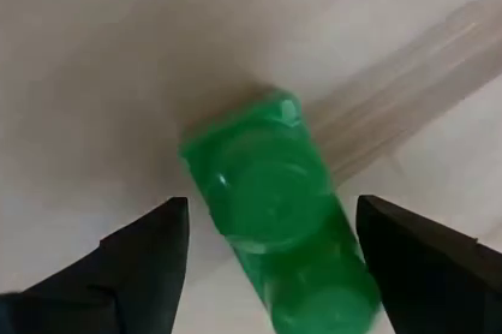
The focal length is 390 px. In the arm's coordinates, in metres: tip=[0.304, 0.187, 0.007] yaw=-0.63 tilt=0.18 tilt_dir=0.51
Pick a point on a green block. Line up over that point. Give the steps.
Green block: pixel (279, 215)
Spot straight below the gripper: (274, 209)
Offset right in the picture ≈ -0.003 m
Offset up in the picture ≈ 0.006 m
Picture right, in the arm's axes = (cos(yaw), sin(yaw)) = (cos(-0.63), sin(-0.63)) = (0.808, -0.589)
Picture up, in the arm's axes = (-sin(yaw), cos(yaw)) = (0.589, 0.808)
Move = offset right × picture right + offset up × picture up = -0.003 × (0.808, -0.589) + 0.006 × (0.589, 0.808) = (0.001, 0.007) m
Target = tip + move = (0.304, 0.187) + (0.001, 0.007) = (0.305, 0.194) m
Distance to move = √(0.001² + 0.007²) = 0.007 m
Already lined up (within 0.02 m)? 0.007 < 0.02, so yes
